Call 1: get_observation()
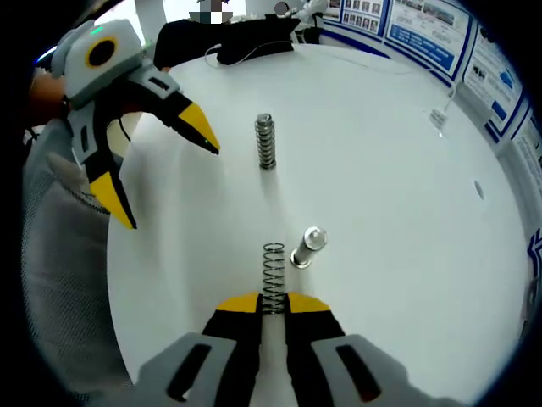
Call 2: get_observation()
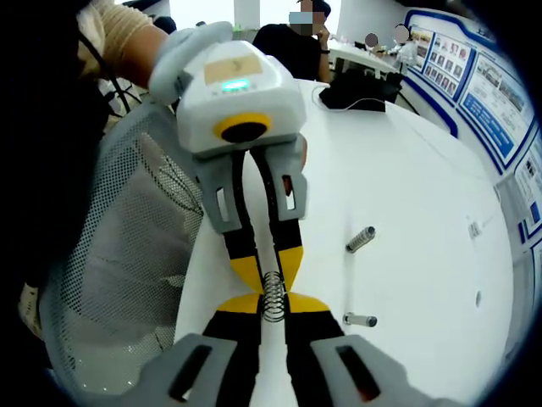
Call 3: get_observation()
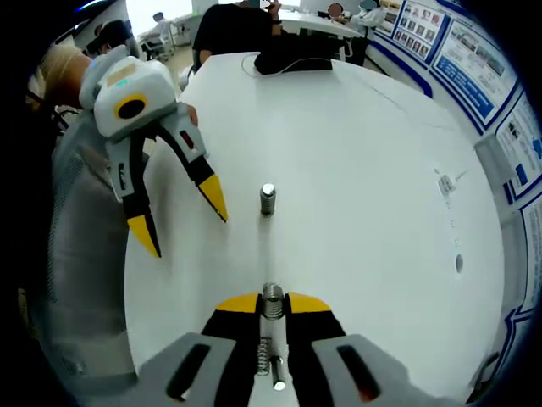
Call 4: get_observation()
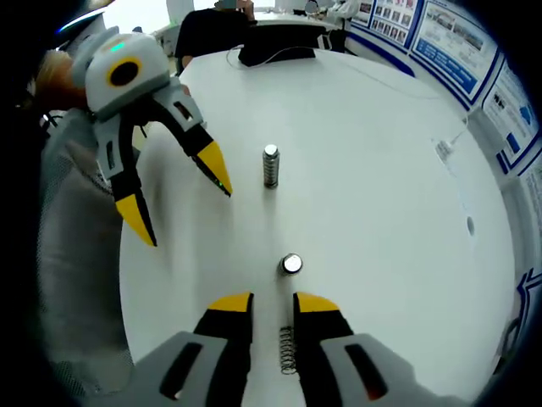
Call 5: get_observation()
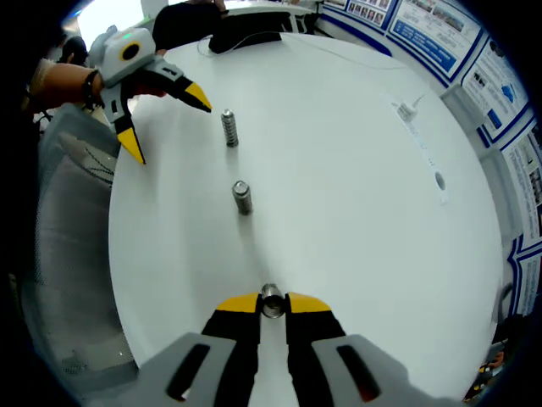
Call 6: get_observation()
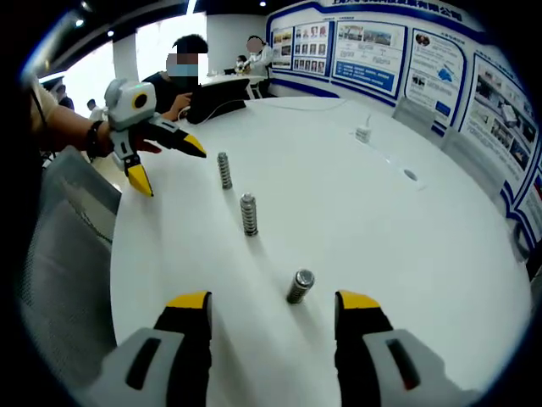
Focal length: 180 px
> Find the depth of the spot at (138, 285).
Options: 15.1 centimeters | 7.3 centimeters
15.1 centimeters
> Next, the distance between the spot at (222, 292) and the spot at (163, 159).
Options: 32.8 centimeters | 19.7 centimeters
32.8 centimeters
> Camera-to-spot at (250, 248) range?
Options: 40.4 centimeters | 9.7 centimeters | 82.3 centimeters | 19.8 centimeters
19.8 centimeters
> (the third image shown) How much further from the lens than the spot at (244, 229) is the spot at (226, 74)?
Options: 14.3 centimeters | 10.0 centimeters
14.3 centimeters
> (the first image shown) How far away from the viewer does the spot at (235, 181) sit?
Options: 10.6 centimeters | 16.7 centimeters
16.7 centimeters
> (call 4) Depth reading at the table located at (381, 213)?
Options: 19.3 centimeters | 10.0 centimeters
19.3 centimeters
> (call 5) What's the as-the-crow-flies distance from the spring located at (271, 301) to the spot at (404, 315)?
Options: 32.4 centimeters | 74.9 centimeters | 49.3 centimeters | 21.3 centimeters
21.3 centimeters
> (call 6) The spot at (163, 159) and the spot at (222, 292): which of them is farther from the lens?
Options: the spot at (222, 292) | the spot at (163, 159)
the spot at (163, 159)
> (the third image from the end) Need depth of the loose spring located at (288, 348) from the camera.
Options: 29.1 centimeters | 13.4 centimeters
13.4 centimeters
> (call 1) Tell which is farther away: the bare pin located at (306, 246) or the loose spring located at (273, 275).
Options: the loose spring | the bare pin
the loose spring
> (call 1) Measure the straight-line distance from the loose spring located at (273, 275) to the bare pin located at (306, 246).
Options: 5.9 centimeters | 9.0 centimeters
5.9 centimeters
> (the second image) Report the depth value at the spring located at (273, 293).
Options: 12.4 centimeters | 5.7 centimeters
12.4 centimeters
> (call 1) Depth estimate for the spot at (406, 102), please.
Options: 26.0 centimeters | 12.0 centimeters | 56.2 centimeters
26.0 centimeters
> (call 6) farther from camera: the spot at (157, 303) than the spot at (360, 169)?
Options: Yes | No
No
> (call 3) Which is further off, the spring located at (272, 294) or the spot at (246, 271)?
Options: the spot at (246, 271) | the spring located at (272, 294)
the spot at (246, 271)
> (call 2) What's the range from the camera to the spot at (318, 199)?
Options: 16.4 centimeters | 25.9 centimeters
25.9 centimeters
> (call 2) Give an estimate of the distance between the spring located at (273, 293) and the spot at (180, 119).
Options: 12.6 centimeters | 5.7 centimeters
12.6 centimeters
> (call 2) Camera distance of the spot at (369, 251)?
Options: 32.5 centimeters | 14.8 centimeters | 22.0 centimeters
22.0 centimeters
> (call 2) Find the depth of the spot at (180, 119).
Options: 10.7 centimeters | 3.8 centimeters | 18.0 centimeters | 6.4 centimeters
6.4 centimeters
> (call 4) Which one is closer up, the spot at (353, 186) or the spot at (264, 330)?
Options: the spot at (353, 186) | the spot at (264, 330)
the spot at (264, 330)
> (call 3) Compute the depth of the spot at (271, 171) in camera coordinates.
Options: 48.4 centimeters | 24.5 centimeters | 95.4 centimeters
24.5 centimeters
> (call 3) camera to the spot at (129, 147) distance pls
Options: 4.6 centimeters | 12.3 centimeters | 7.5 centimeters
12.3 centimeters
